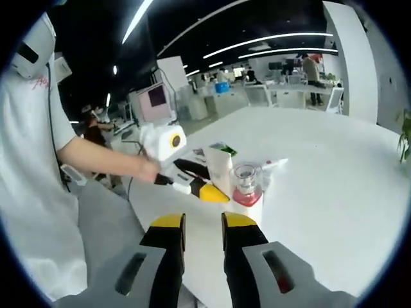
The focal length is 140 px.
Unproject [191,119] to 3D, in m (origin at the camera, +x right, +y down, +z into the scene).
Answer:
(-0.387, -1.187, 4.425)

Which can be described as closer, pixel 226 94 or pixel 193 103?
pixel 226 94

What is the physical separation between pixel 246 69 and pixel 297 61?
2.545 m

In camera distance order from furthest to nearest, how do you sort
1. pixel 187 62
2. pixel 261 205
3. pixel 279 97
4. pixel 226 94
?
pixel 187 62, pixel 226 94, pixel 279 97, pixel 261 205

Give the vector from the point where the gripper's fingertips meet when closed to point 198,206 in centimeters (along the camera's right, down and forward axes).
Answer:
(-2.4, 8.4, 22.3)

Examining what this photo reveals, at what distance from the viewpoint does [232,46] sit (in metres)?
4.155

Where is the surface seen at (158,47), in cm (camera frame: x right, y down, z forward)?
(-139.9, -337.7, 314.9)

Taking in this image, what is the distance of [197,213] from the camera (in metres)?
0.328

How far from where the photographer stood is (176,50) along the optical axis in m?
3.875

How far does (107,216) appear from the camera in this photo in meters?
0.291

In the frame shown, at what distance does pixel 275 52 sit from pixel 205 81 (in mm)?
3460

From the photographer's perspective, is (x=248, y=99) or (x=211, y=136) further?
(x=248, y=99)

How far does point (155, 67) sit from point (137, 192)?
565mm

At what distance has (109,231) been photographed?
0.253 metres

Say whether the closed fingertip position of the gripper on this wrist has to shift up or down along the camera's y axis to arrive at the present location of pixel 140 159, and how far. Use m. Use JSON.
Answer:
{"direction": "up", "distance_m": 0.044}

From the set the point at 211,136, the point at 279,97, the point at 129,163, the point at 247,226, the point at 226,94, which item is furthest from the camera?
the point at 226,94

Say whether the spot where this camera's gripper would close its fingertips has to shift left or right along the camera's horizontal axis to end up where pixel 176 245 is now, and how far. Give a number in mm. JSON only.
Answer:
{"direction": "left", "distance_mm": 27}

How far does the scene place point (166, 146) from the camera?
23.5cm

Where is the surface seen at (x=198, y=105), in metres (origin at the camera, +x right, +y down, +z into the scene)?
(-0.136, -1.468, 3.891)

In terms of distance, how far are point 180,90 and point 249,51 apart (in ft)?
12.257

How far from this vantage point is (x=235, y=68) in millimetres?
5124

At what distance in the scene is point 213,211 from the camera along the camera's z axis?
0.322m

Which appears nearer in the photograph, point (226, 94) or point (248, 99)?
point (248, 99)

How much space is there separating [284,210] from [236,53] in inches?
258.41

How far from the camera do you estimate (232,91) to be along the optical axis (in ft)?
9.039

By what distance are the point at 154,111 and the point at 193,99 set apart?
10.648 feet

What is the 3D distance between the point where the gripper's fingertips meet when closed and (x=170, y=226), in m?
0.057
